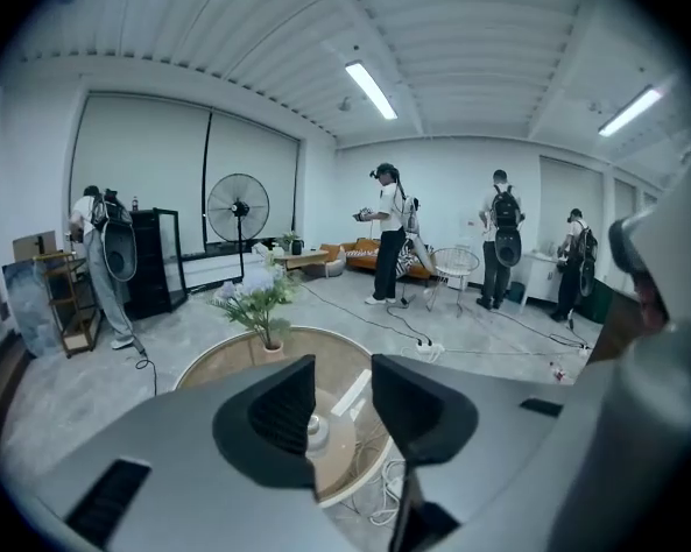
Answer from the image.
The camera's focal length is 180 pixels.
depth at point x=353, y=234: 376.2 cm
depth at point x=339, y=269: 301.9 cm
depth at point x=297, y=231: 328.5 cm
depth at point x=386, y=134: 279.8 cm
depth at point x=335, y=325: 151.4 cm
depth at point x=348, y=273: 328.5 cm
